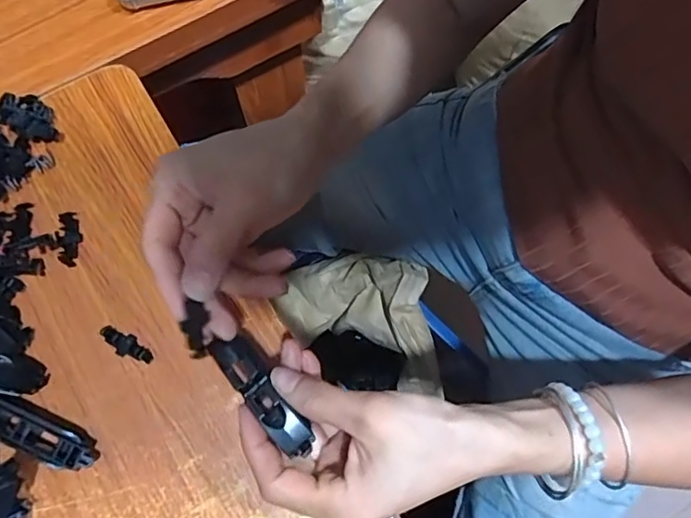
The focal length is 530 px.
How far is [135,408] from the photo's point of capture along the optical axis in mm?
318

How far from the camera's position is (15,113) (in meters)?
0.350

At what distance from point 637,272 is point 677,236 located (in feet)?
0.113

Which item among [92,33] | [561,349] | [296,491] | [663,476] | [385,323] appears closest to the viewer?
[296,491]

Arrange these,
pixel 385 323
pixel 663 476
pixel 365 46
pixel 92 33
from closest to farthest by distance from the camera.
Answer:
pixel 663 476 → pixel 365 46 → pixel 92 33 → pixel 385 323

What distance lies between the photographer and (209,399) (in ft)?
1.055

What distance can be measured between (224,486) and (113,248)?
164 millimetres

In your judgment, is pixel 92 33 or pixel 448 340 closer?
pixel 92 33

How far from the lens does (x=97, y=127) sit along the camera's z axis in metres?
0.365

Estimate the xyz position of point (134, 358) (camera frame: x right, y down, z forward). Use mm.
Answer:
(-130, 61, 324)

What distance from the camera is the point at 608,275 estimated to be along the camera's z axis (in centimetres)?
35.0

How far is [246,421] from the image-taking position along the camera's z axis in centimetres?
25.8

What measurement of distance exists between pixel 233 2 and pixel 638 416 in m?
0.391

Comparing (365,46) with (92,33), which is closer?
(365,46)

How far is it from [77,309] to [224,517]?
156mm

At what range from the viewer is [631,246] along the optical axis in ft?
1.112

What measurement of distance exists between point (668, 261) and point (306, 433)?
24.7 cm

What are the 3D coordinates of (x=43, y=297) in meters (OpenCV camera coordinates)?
(-0.191, 0.024, 0.333)

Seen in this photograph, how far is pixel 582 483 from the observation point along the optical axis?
0.276 metres

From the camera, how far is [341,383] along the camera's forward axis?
717 mm

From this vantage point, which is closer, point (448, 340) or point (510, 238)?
point (510, 238)

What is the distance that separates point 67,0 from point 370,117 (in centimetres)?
25.7

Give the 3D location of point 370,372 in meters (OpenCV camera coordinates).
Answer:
(0.034, 0.156, 0.726)
